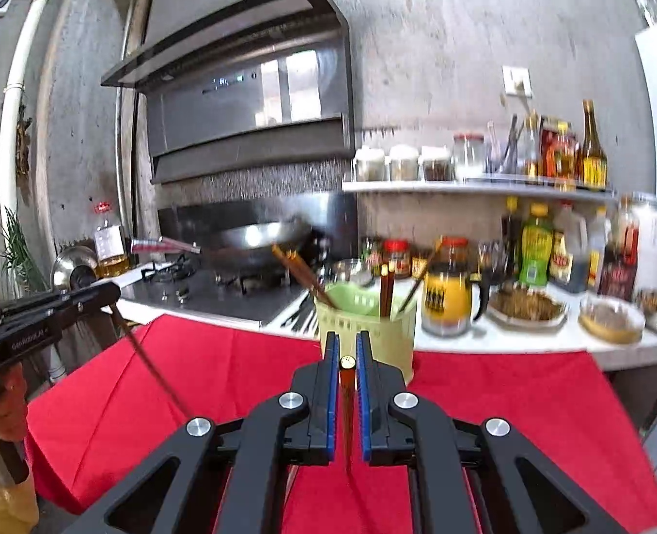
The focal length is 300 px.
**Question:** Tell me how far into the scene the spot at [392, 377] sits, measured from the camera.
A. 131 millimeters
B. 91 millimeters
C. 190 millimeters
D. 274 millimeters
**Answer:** B

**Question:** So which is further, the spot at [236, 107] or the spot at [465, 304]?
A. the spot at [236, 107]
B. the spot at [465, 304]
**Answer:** A

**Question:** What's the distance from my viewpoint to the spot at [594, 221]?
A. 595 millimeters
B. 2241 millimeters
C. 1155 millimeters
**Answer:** A

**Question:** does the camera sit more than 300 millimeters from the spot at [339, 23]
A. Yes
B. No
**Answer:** A

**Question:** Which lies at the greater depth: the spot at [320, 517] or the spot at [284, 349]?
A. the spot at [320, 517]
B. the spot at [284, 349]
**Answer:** B

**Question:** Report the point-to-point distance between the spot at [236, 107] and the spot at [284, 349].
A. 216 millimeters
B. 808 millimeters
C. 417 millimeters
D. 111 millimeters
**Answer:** B

